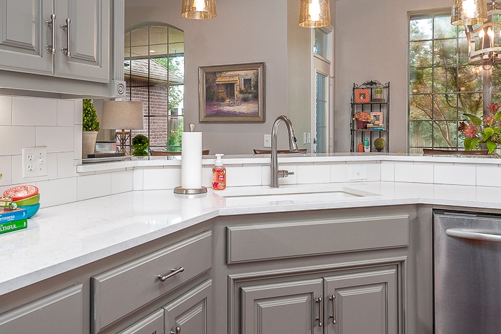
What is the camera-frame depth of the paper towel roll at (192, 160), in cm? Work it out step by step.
Edges: (191, 131), (191, 188)
Physical span across the view ~ 26.9 cm
Apparent span = 188 - 131 = 57 px
Focal length ~ 490 px
Depth = focal length * physical span / apparent span = 490 * 26.9 / 57 = 231.2 cm
